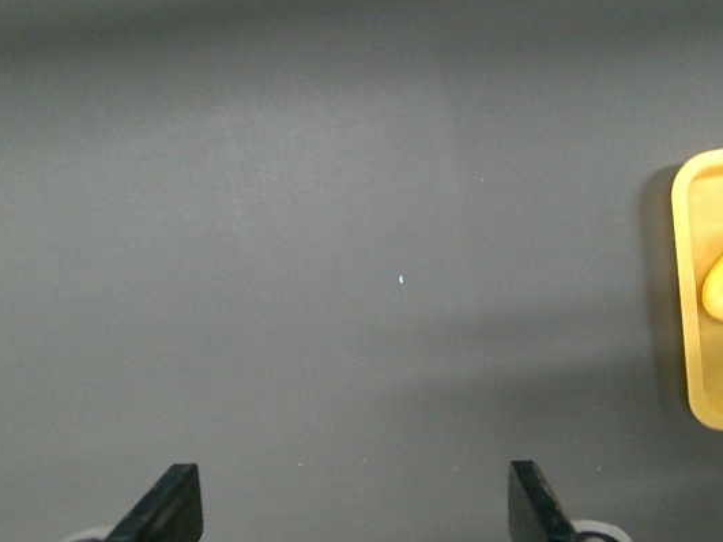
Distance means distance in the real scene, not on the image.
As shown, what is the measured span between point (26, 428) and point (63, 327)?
11.9 centimetres

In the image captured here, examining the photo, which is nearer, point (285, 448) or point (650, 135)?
point (650, 135)

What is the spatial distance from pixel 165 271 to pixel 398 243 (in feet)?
0.763

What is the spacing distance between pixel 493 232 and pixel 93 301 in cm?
40.5

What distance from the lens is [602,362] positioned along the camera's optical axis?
511mm

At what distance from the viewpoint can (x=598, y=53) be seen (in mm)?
486

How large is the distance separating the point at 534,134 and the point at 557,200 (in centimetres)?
6.7

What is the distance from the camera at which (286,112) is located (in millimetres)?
511

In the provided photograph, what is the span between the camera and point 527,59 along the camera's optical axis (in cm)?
49.1

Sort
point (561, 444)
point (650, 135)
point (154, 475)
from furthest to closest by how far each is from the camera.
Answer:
point (154, 475), point (561, 444), point (650, 135)

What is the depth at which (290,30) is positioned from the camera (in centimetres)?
50.4

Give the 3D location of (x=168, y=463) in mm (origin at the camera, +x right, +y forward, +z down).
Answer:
(-203, 554, 203)

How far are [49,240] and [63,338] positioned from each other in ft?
0.327

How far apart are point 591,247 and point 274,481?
40.1 centimetres

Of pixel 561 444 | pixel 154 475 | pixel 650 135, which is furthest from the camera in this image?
pixel 154 475

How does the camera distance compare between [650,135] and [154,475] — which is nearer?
[650,135]

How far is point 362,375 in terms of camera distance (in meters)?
0.530

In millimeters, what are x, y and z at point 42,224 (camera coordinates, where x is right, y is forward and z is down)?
(-314, 539, -46)

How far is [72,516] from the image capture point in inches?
22.33

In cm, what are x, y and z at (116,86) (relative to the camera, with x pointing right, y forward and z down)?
(-23.2, 52.1, -17.5)

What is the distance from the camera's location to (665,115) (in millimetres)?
486

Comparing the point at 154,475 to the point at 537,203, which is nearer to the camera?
the point at 537,203

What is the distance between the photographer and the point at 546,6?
485mm
